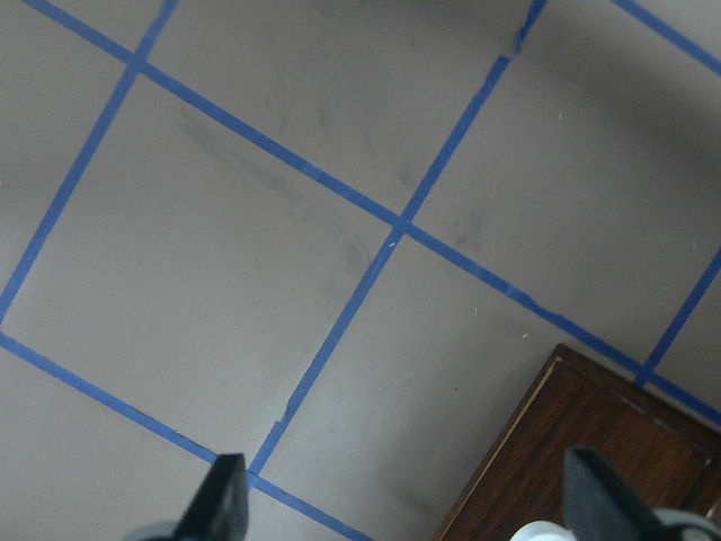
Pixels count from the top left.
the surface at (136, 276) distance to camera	16.2 in
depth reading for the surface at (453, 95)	16.0 in
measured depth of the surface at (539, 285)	16.7 in
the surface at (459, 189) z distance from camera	16.3 in
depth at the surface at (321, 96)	15.9 in
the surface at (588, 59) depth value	16.1 in
